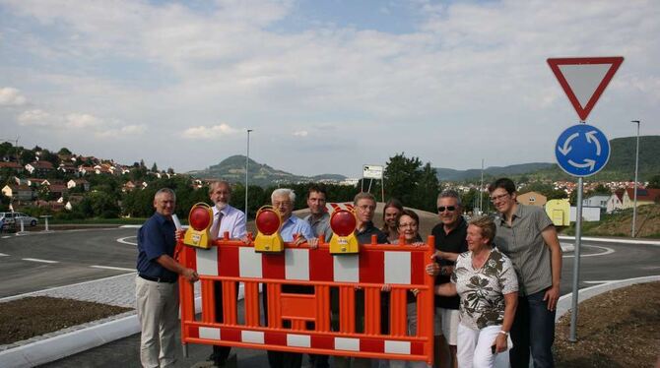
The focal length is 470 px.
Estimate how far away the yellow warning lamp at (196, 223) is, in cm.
368.8
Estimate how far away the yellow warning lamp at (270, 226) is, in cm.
349.6
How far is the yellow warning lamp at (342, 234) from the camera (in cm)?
331.8
